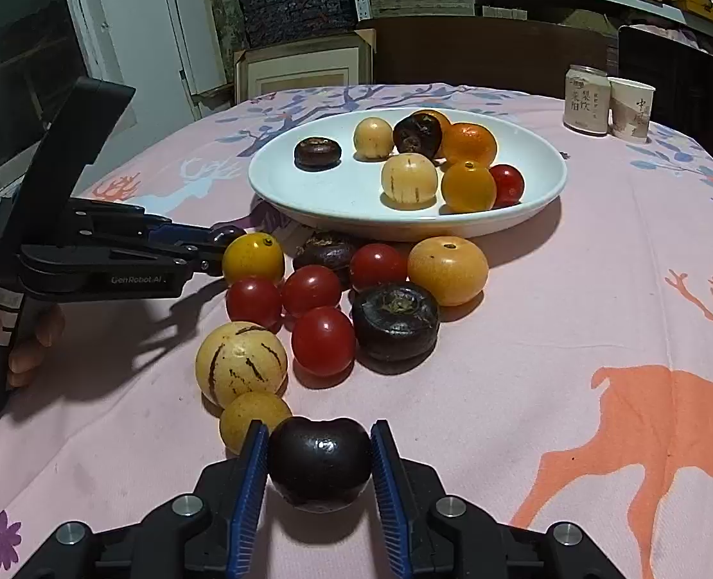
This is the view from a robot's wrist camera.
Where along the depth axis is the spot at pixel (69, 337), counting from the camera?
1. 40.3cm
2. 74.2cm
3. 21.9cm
3.
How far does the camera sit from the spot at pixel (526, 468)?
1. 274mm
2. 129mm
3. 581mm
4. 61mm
2.
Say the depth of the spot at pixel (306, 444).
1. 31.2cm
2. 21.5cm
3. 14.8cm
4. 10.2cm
4.
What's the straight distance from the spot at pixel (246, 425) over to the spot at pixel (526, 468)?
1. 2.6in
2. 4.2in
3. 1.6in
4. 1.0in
2.
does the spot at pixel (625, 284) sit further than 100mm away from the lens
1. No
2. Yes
2.
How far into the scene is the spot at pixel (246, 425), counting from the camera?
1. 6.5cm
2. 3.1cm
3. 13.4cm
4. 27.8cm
3.
